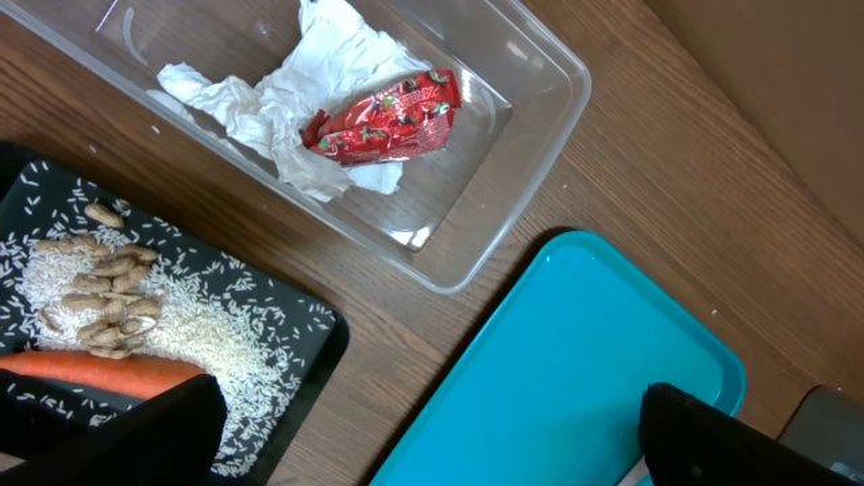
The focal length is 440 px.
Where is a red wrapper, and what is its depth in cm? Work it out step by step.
Position in the image: (394, 127)
Opposite edges: (313, 150), (460, 101)
Span in pixels = sqrt((460 - 313)^2 + (150 - 101)^2) = 155 px
Actual span ≈ 11.4 cm
Depth = focal length * actual span / span in pixels = 440 * 11.4 / 155 = 32.4 cm
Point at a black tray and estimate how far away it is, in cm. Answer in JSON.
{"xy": [34, 177], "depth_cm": 30.4}
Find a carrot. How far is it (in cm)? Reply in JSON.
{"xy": [139, 377], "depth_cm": 32.0}
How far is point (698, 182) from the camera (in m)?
0.447
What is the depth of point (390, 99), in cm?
30.4
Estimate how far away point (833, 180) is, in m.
0.448
